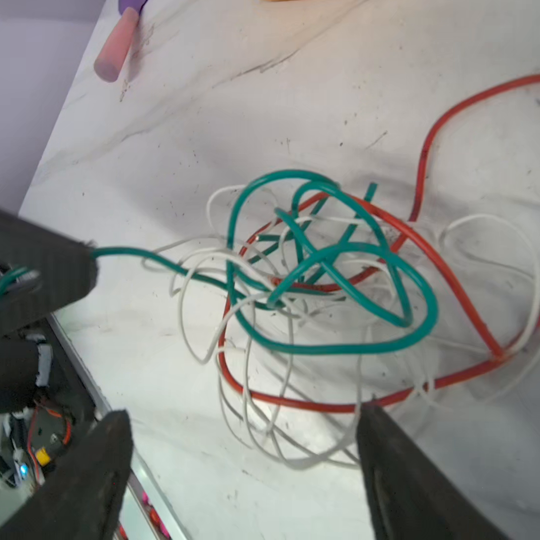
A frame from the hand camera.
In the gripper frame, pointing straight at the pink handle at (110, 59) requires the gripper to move up.
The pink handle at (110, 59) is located 14.3 inches from the end effector's fingertips.
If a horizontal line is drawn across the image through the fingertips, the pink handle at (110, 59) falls above it.
